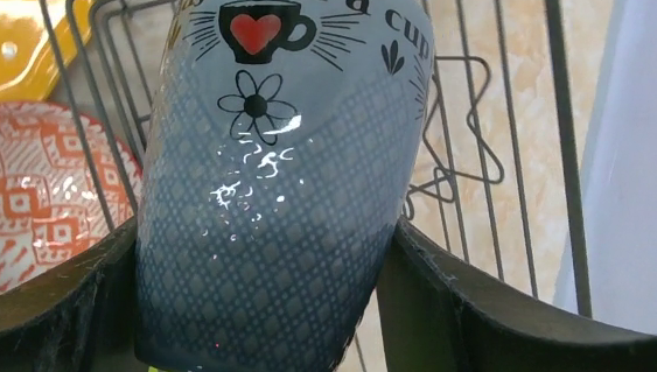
Which sits further from the lens, the spot at (563, 322) or the spot at (613, 175)? Answer in JSON.
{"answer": "spot at (613, 175)"}
What is the direct line distance between the spot at (613, 175) and the spot at (439, 132), in centimetres? Answer in JSON.
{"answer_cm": 19.6}
Looking at this photo, what's the depth of the spot at (281, 196), in centimetres? Answer in JSON.
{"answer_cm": 9.4}
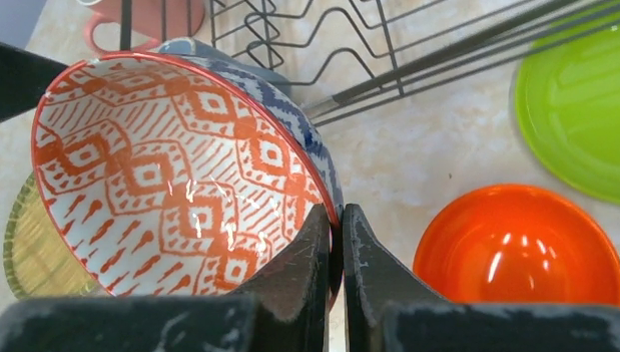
Which sits further from the lens, the spot at (557, 292) or the spot at (91, 108)? Answer in JSON.
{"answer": "spot at (557, 292)"}
What is the direct line distance between the spot at (39, 293) and the spot at (91, 108), in centimetres? Answer in JSON.
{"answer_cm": 39.1}
Looking at this photo, what's the depth of the spot at (104, 93), in centimetres? Answer in JSON.
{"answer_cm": 15.4}
